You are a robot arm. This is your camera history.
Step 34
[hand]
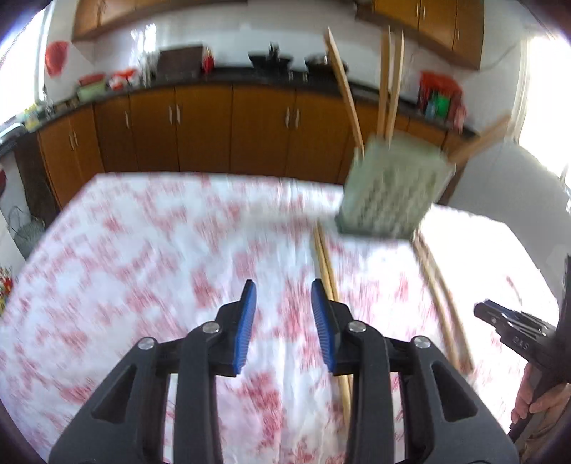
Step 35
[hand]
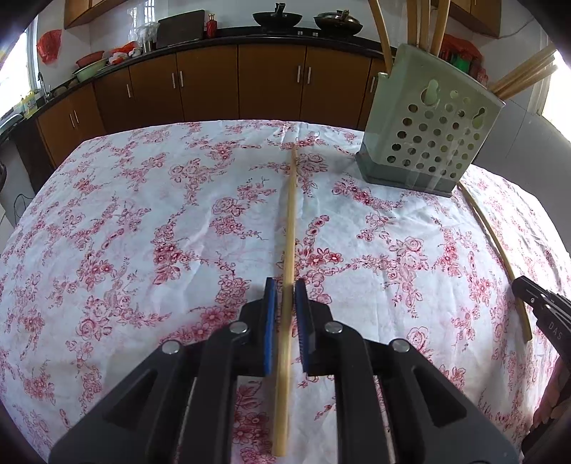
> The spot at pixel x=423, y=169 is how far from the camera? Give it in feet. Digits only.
0.6
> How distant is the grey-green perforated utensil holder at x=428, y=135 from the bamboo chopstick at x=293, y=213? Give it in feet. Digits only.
0.5
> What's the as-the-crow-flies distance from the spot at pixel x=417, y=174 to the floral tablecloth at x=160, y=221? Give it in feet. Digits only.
0.8
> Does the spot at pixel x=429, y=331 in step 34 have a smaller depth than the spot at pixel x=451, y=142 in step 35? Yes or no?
No
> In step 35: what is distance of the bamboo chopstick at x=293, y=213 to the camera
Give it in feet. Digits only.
0.6
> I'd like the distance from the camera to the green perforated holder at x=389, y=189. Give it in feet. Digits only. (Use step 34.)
0.8
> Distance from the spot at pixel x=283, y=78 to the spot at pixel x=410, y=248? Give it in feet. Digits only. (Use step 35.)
4.1
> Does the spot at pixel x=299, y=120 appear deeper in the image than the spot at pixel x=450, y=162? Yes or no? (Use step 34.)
Yes
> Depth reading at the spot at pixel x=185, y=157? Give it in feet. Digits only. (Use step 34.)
4.4
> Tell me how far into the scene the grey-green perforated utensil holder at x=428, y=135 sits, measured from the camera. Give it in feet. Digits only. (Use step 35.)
0.5
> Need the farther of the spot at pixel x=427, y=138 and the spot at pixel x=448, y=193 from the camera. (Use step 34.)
spot at pixel x=448, y=193
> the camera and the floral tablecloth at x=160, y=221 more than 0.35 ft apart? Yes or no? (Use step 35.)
Yes
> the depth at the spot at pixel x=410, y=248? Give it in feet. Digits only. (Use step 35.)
0.5
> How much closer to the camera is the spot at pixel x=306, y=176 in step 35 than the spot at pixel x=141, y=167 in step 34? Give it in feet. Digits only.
3.8
